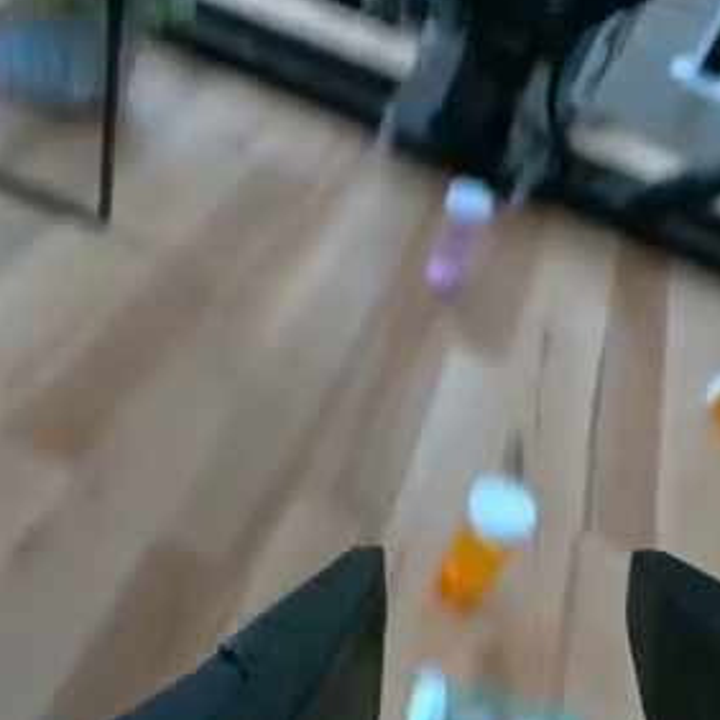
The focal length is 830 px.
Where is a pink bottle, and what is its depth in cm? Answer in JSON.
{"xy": [468, 218], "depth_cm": 47.7}
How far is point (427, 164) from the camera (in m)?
0.61
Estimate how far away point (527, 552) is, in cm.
39.3
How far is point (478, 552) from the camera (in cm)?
33.2
